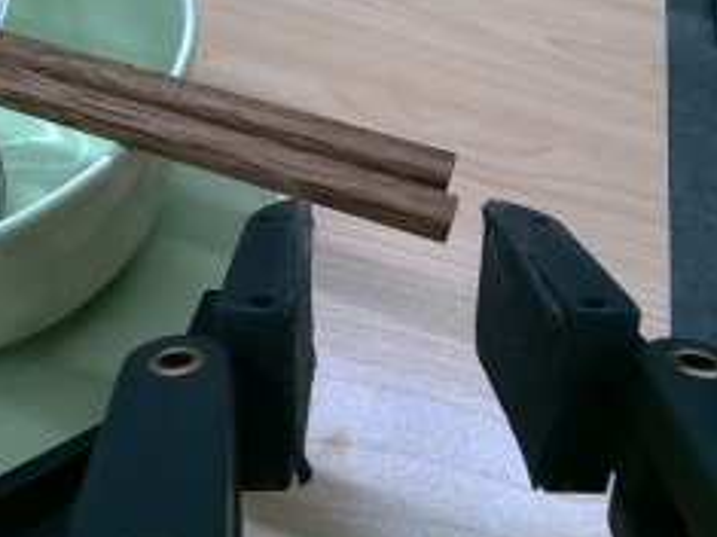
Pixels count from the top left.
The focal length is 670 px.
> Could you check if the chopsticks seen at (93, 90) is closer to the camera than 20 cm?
Yes.
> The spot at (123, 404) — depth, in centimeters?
Maybe 6.3 cm.
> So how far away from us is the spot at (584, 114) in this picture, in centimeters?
The camera is 23.1 cm from the spot at (584, 114).
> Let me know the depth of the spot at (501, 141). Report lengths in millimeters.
Looks like 219 mm.
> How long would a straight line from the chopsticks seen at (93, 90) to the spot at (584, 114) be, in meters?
Just about 0.174 m.
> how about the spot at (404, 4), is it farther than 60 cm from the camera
No.
